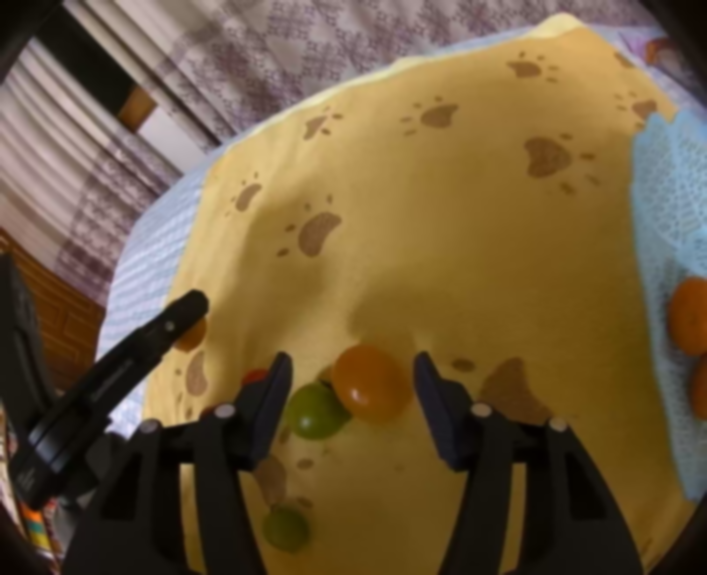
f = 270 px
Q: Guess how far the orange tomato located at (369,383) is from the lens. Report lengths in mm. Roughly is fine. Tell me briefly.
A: It's roughly 121 mm from the lens.
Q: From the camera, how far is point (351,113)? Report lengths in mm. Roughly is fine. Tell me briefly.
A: It's roughly 269 mm from the lens.
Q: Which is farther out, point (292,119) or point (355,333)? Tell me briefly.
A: The farther one is point (292,119).
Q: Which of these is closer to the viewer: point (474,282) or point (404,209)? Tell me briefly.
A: Point (474,282) sits closer.
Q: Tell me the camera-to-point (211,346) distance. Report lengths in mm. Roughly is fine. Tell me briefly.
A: Around 219 mm.
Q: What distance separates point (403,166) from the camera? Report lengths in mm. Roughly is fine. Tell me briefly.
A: Close to 201 mm.
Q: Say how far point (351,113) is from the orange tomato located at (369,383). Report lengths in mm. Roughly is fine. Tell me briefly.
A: Best guess: 289 mm.
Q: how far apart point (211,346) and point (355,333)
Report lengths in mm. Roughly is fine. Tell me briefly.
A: My estimate is 142 mm.
